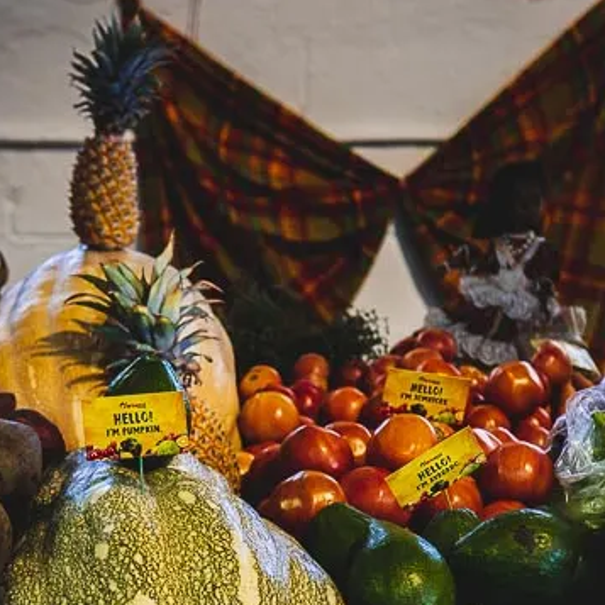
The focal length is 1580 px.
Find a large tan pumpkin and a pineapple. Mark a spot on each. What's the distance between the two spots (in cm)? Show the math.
Large tan pumpkin: at (61, 344), depth: about 196.8 cm
Pineapple: at (160, 336), depth: about 178.8 cm
Difference in the image plane: about 13.2 cm
Depth difference = 196.8 - 178.8 = 18.0 cm
Straight-line distance = sqrt(difference in the image plane^2 + depth difference^2) = sqrt(13.2^2 + 18.0^2) = 22.3 cm
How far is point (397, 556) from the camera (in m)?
1.401
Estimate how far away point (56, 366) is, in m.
1.956
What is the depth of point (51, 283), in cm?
205.2
